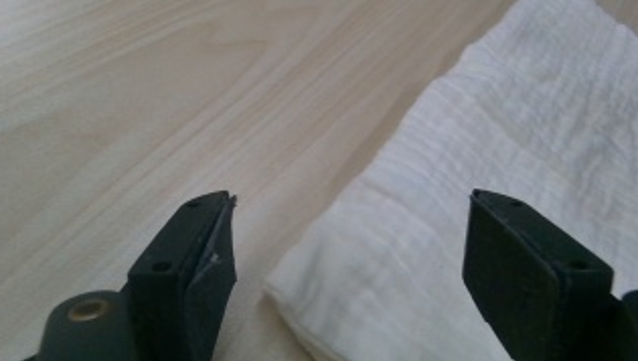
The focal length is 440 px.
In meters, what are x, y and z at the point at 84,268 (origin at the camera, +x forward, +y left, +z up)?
(0.122, 0.067, -0.025)

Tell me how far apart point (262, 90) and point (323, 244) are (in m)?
0.07

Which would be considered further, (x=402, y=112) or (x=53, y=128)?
(x=402, y=112)

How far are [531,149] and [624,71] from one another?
0.11 m

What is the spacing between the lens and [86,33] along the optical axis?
0.17 metres

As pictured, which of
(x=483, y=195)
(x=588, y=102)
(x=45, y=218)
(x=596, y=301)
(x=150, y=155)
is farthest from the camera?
(x=588, y=102)

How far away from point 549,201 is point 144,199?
0.521 ft

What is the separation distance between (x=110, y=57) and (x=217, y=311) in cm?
12.3

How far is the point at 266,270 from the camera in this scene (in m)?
0.14

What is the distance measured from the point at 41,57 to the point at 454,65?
174mm

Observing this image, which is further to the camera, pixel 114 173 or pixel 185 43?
pixel 185 43

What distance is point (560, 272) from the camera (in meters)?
0.07

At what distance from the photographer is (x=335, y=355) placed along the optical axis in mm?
121

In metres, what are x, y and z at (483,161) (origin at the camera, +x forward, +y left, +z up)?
(0.178, -0.065, 0.008)

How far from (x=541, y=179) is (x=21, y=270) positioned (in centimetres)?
19.3

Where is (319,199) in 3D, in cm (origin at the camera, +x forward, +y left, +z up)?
(15.8, 0.0, -0.7)

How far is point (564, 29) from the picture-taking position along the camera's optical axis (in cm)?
25.4

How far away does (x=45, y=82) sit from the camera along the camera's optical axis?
0.495ft

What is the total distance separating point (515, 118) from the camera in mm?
202

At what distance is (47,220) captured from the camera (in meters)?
0.13

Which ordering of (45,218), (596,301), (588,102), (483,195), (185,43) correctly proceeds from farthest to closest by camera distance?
(588,102) > (185,43) > (45,218) > (483,195) > (596,301)

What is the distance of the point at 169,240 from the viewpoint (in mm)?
77

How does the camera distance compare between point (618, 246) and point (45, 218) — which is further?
point (618, 246)
